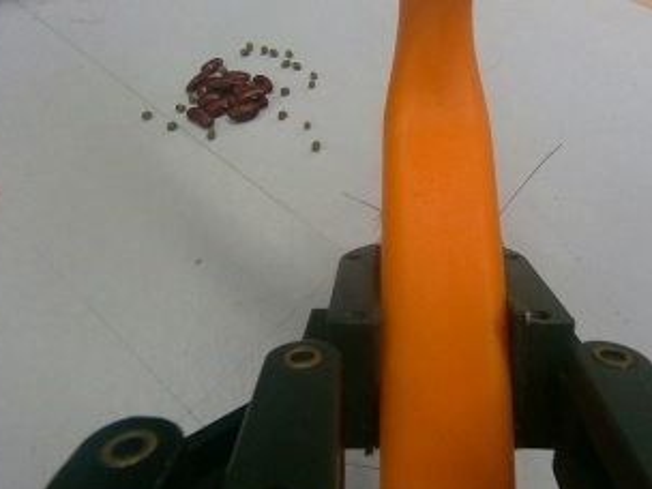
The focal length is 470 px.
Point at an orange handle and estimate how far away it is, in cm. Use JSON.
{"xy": [447, 432], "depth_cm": 7.6}
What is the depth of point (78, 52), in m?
0.279
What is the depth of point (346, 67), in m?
0.283
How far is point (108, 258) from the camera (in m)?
0.210
